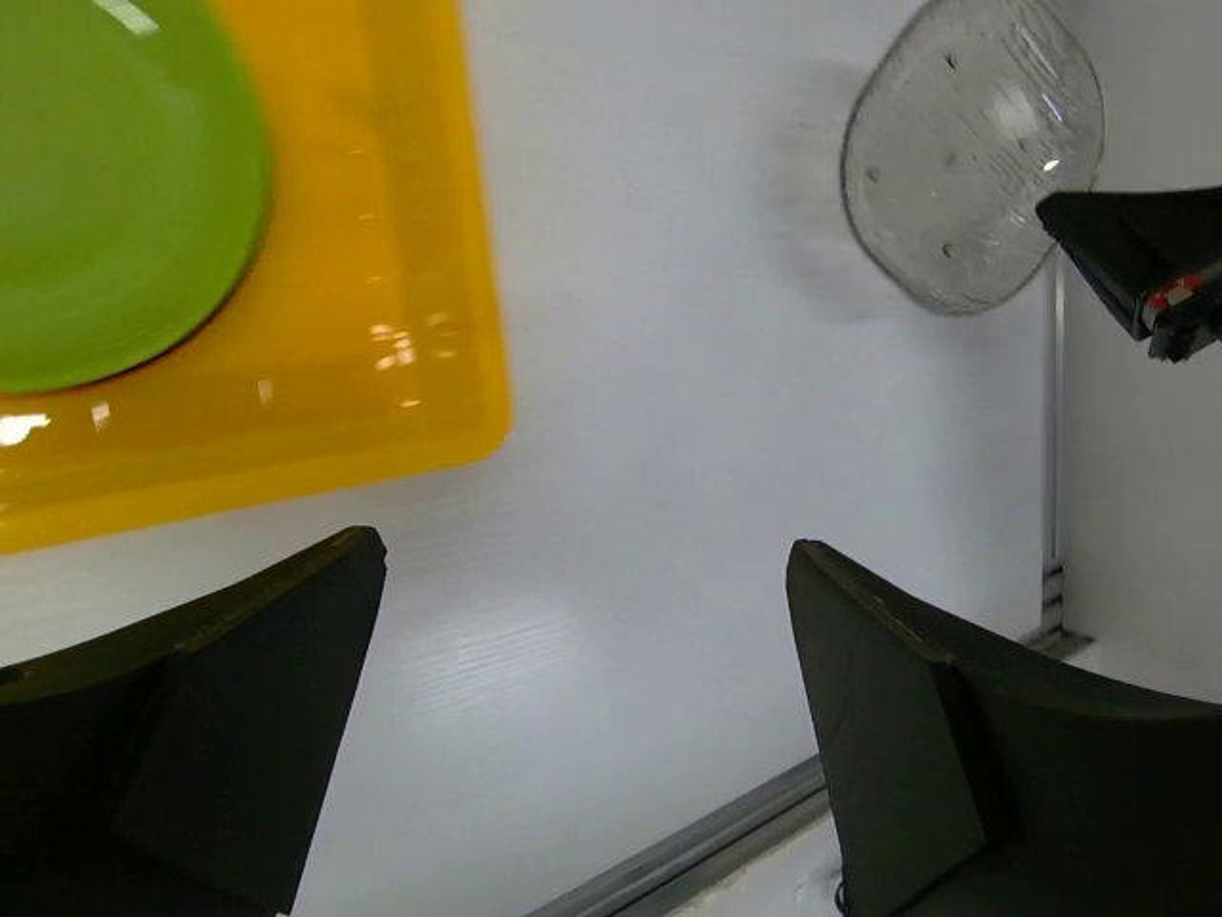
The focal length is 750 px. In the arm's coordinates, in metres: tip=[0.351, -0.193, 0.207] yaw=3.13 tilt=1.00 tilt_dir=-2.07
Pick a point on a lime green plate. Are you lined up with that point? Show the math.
Lime green plate: at (96, 191)
Going straight down, the gripper lands at: (323, 487)
Gap right in the picture ≈ -0.075 m
Gap up in the picture ≈ 0.102 m
Picture right, in the arm's axes = (cos(yaw), sin(yaw)) = (cos(3.13), sin(3.13)) = (-1.000, 0.012)
Picture up, in the arm's axes = (-sin(yaw), cos(yaw)) = (-0.012, -1.000)
Move = gap right × picture right + gap up × picture up = -0.075 × (-1.000, 0.012) + 0.102 × (-0.012, -1.000) = (0.074, -0.103) m
Target = tip + move = (0.351, -0.193) + (0.074, -0.103) = (0.425, -0.296) m
Distance to move = √(0.074² + (-0.103)²) = 0.127 m
Lined up (within 0.02 m)? 0.127 ≥ 0.02, so no
